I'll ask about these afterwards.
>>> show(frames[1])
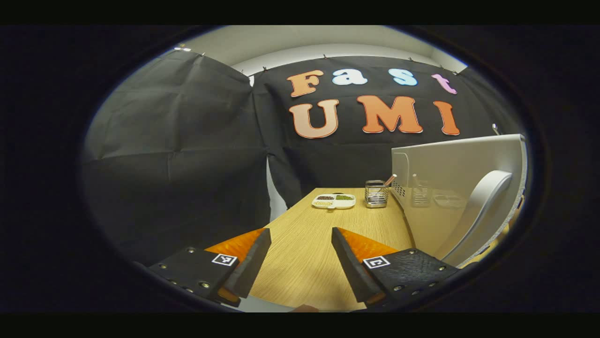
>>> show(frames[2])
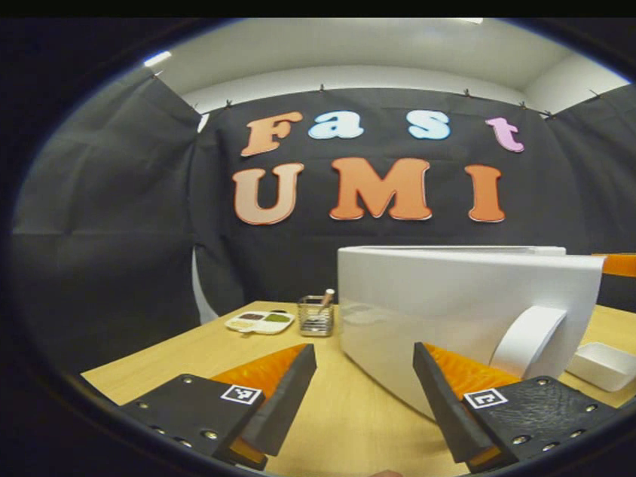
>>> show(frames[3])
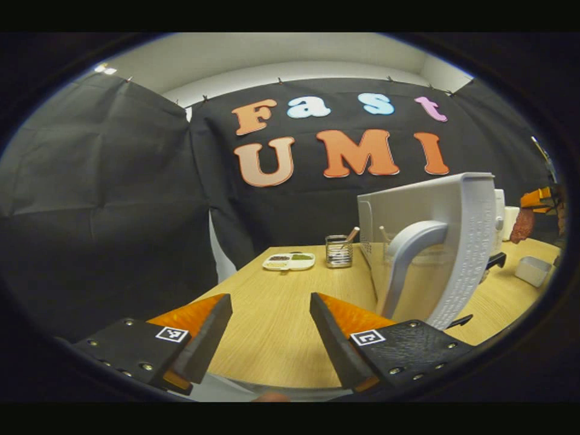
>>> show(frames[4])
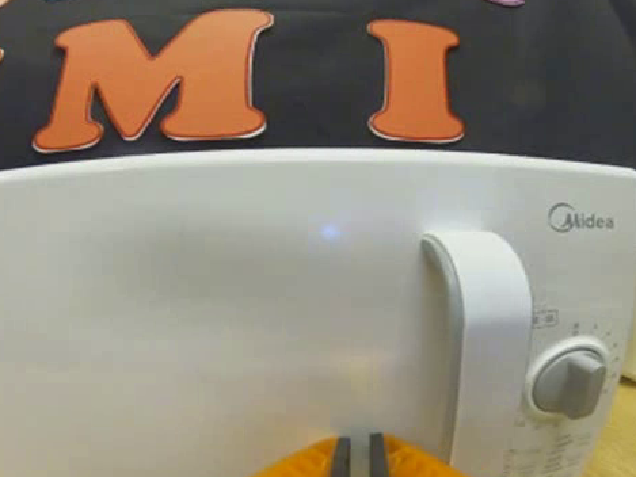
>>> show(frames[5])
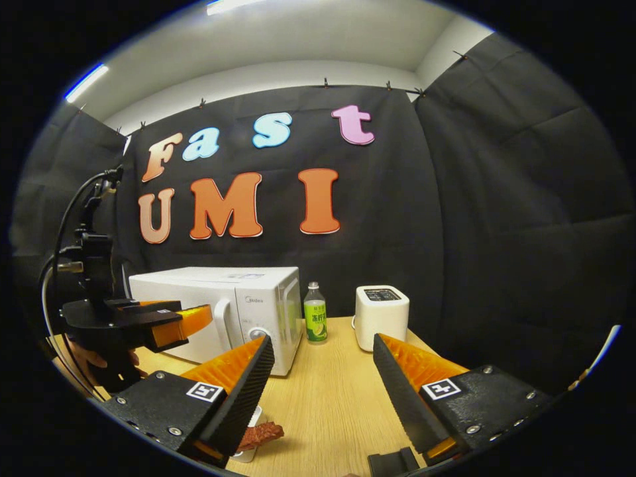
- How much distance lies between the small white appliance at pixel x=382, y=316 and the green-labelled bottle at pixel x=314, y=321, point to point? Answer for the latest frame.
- ~19cm
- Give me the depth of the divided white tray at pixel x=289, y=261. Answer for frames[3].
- ~65cm
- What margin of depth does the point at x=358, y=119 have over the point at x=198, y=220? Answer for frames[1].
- ~23cm
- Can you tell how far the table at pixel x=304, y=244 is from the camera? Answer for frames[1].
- ~32cm
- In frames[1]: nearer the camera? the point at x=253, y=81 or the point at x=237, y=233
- the point at x=237, y=233
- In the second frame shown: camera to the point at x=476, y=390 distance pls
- ~6cm
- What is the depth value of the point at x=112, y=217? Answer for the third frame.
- ~54cm
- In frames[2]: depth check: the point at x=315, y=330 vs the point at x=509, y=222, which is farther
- the point at x=509, y=222
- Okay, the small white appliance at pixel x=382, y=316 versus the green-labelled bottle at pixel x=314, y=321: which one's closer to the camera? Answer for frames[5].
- the small white appliance
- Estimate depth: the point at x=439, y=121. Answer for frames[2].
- ~91cm
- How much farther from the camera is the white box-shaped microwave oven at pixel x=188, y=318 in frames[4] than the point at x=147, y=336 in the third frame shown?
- 8cm
